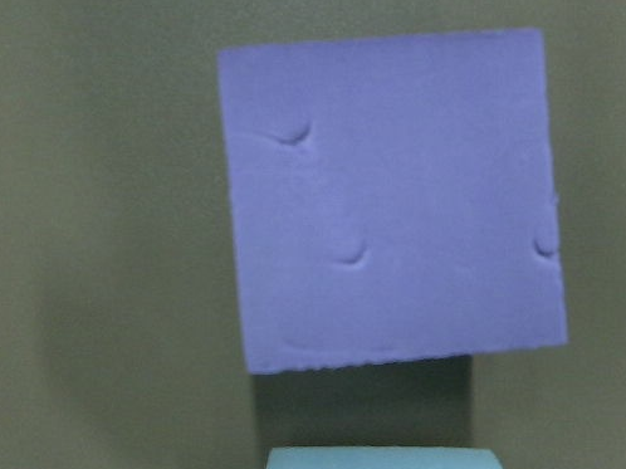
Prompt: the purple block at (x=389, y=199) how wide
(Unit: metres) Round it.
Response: about 0.06 meters

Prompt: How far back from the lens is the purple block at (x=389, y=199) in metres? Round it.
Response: about 0.11 meters

